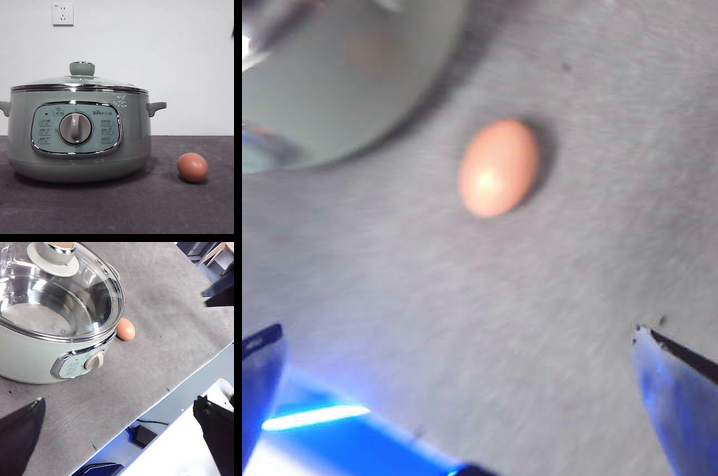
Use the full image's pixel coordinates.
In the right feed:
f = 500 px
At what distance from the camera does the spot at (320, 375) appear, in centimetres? 33.5 centimetres
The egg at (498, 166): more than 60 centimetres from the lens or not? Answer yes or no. no
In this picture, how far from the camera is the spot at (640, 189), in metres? 0.299 metres
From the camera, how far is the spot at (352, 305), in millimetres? 337 millimetres
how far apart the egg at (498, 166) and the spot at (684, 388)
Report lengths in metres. 0.201 metres
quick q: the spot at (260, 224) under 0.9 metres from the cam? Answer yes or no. yes
